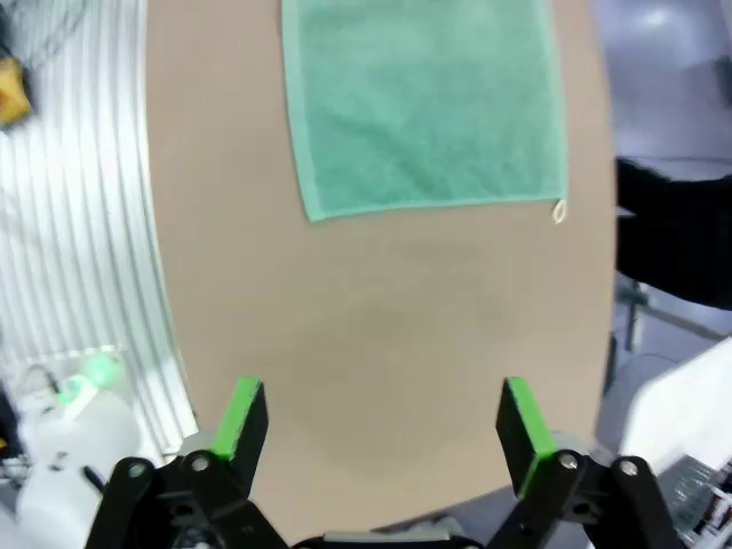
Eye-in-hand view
Q1. So how far away from us is the point at 220,232 in this picture? Round it. Reply in plain English.
A1. Measured from the camera, the point at 220,232 is 40 centimeters away.

Q2. How far is the point at 355,383 to the point at 448,372? Round it. Reply in plain English.
A2. The point at 355,383 and the point at 448,372 sit about 12 centimeters from each other.

Q3. the camera and the point at 405,254 less than 29 centimeters apart? (yes/no)
A3. No.

Q4. camera to the point at 355,383 distance pls
Round it. Reply in plain English.
A4. Looking through the camera, the point at 355,383 is about 47 centimeters away.

Q5. If you measured from the camera, how much farther would the point at 583,395 be than the point at 448,372? Round it. Reply in plain English.
A5. The front-to-back separation from the point at 448,372 back to the point at 583,395 is 9 centimeters.

